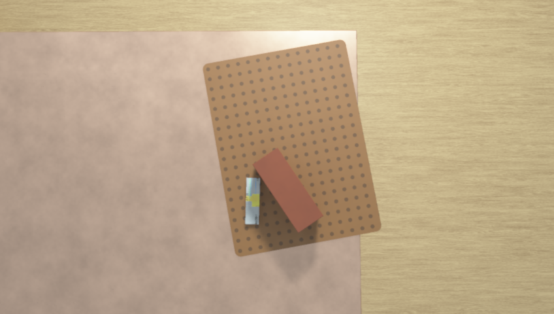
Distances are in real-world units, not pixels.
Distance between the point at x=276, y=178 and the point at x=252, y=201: 4.2 inches
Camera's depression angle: 87°
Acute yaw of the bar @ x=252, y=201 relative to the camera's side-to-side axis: 88°
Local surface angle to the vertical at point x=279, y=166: 90°
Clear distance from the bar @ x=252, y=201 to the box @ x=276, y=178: 0.2 inches
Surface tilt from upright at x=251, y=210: 90°
